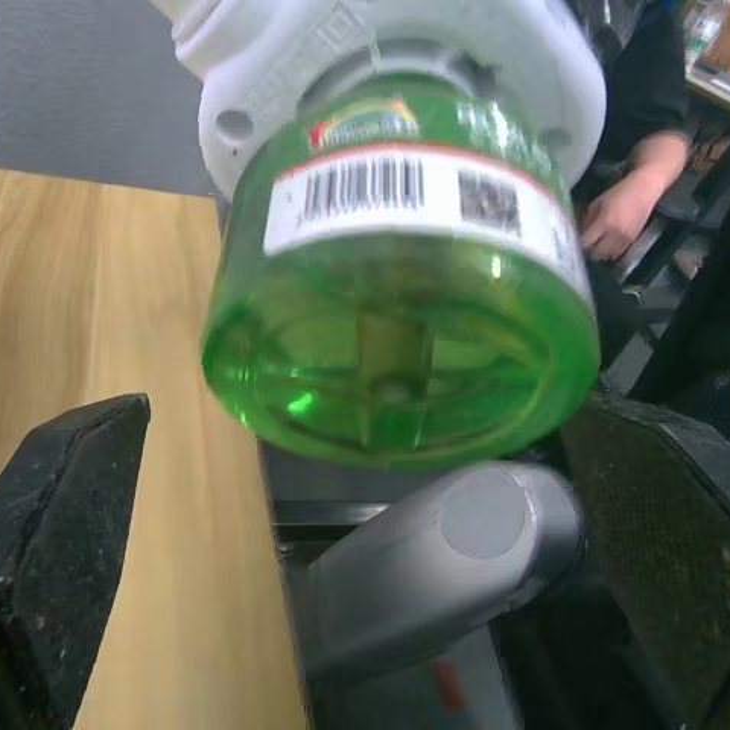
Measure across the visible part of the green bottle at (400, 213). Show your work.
Physical size ≈ 5.9 cm
Endpoints: (400, 75), (400, 466)
Apparent size = 466 - 75 = 391 px
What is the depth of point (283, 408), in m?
0.092
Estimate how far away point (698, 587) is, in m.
0.067
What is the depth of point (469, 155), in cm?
7.3
